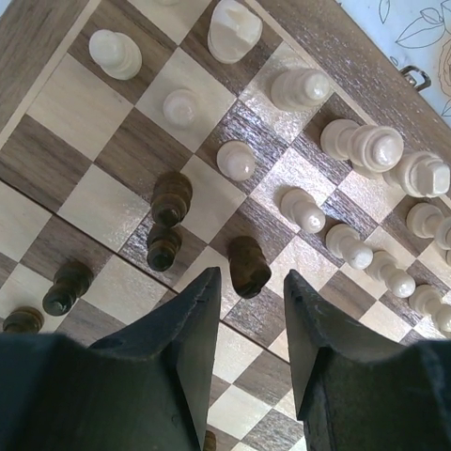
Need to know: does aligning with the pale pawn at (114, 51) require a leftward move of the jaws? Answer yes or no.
yes
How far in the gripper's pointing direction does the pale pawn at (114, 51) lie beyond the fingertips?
4 cm
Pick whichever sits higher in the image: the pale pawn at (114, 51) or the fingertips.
the pale pawn at (114, 51)
